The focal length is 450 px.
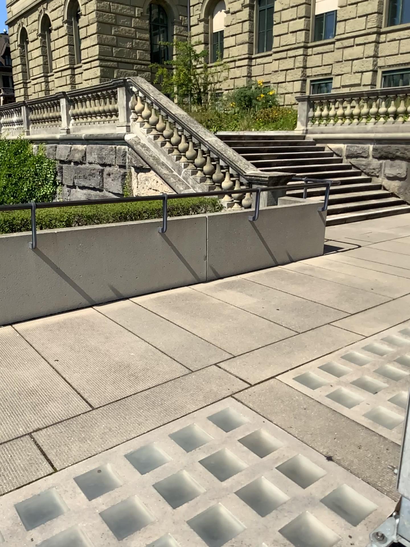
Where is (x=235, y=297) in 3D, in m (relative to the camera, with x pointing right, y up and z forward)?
(0.32, -0.31, 4.71)

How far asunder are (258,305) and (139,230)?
1.45 m

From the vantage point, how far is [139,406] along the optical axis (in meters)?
2.74

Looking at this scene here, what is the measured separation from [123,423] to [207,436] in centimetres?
49

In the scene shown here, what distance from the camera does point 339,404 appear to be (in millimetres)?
2781

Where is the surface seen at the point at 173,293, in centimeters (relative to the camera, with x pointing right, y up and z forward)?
(-33, -27, 484)

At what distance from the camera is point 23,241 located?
3.90 metres

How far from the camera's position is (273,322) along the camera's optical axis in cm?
405

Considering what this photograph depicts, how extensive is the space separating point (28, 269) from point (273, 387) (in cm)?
237

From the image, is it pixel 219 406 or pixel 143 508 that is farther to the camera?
pixel 219 406

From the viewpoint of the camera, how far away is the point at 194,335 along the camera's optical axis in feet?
12.4

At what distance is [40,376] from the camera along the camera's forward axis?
3066 mm

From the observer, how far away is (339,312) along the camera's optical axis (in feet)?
13.9

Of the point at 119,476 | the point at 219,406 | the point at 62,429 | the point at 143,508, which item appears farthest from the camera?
the point at 219,406

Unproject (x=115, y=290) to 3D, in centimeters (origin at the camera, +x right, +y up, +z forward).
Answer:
(-90, -23, 457)

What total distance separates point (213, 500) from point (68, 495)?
2.14 feet

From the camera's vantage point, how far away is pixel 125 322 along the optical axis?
13.2 ft

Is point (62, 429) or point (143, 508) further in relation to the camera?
point (62, 429)

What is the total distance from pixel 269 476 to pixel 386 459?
63 centimetres

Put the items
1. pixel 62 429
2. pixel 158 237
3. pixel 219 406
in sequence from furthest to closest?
1. pixel 158 237
2. pixel 219 406
3. pixel 62 429

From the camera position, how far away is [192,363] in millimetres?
3305

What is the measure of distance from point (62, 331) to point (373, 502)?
273cm
